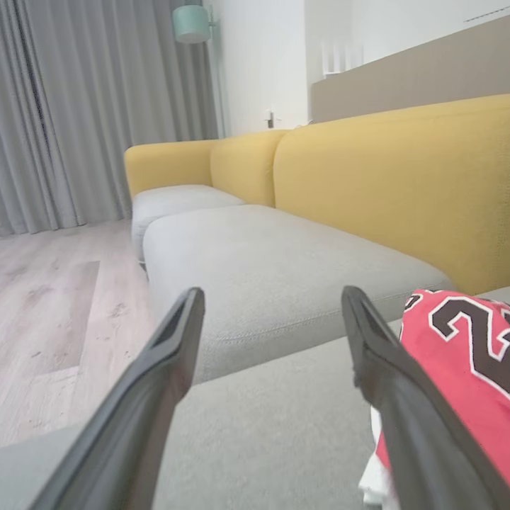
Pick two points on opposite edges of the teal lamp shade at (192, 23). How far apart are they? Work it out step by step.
Physical size: about 28.9 cm
Opposite edges: (173, 25), (210, 22)
Size in pixels = sqrt((210 - 173)^2 + (25 - 22)^2) = 37 px
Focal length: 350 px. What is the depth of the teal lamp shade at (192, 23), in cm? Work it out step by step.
Distance from the camera = focal length * physical size / size in pixels = 350 * 28.9 / 37 = 273.4 cm
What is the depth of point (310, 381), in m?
0.352
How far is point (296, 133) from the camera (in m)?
1.424
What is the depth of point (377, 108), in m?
1.336
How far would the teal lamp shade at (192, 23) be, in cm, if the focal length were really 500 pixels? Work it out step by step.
Distance from the camera = focal length * physical size / size in pixels = 500 * 28.9 / 37 = 390.5 cm
